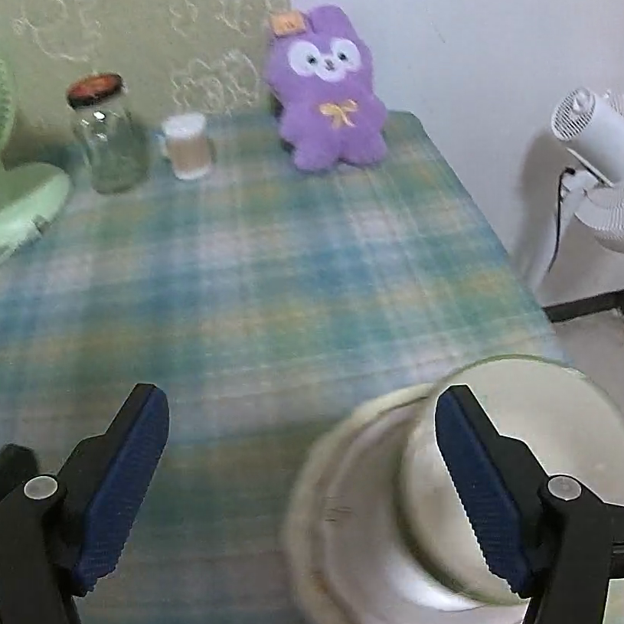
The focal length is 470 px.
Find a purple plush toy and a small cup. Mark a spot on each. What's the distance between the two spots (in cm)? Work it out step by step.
Purple plush toy: at (328, 106), depth ≈ 54.8 cm
Small cup: at (187, 148), depth ≈ 55.5 cm
Gap in the image plane ≈ 17.8 cm
Depth gap = 55.5 - 54.8 = 0.7 cm
Distance = √(gap in the image plane² + depth gap²) = √(17.8² + 0.7²) = 17.8 cm
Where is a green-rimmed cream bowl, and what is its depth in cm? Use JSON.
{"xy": [550, 436], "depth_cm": 21.8}
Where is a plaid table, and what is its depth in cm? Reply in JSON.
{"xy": [213, 298], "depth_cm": 44.8}
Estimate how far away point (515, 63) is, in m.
0.675
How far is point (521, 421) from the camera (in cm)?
22.3
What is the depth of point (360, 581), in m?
0.224
